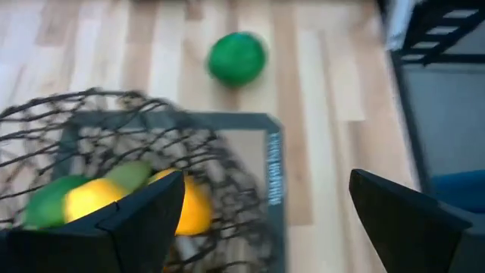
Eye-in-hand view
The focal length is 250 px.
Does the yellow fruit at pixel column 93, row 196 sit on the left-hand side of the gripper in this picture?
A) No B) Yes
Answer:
B
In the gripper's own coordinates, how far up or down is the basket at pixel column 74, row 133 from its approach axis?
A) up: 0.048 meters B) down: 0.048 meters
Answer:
B
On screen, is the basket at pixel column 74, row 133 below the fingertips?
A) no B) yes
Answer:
A
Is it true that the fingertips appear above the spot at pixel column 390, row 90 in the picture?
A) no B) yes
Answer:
A
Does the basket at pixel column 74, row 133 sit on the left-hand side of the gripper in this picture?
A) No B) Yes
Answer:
B
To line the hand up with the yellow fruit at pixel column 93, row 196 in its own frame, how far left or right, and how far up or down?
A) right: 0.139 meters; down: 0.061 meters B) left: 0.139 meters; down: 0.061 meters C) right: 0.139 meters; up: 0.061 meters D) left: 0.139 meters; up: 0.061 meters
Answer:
B
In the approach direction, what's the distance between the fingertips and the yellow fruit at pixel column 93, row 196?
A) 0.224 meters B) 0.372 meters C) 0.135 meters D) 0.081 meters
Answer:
D
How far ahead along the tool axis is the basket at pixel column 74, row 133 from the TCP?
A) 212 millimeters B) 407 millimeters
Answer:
A
